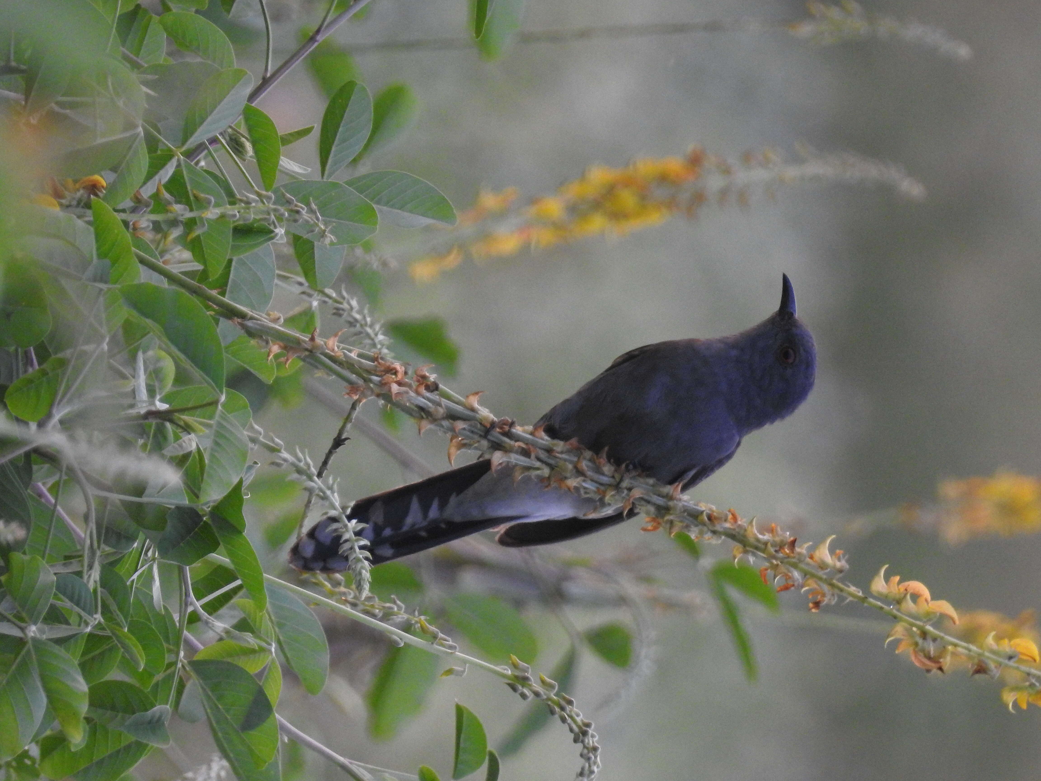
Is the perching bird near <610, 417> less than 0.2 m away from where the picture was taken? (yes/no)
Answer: no
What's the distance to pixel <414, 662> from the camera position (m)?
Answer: 0.491
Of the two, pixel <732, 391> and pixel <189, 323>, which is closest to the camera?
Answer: pixel <189, 323>
